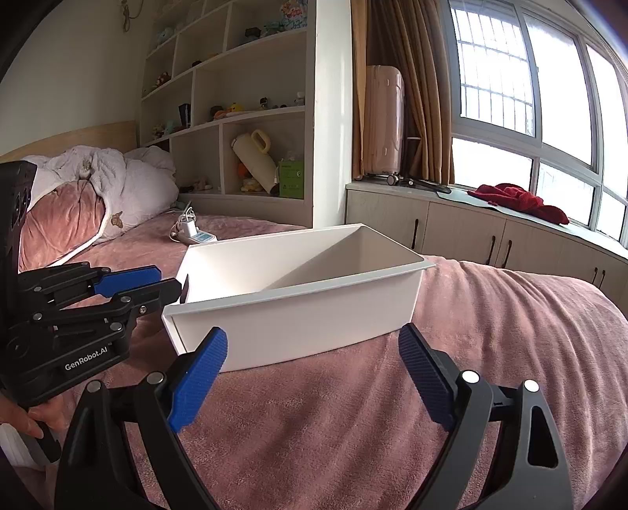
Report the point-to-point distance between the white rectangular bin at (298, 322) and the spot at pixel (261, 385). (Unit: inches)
3.1
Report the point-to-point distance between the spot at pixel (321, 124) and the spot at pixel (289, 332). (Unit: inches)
25.7
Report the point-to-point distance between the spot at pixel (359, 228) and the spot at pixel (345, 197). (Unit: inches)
26.4
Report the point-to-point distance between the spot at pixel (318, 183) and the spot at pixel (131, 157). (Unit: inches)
36.0
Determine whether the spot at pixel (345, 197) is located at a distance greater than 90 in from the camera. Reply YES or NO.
NO
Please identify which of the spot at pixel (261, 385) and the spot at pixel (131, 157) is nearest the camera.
spot at pixel (261, 385)
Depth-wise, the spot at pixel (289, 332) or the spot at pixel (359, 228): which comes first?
spot at pixel (289, 332)
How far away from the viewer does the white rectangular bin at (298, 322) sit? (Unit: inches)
9.2
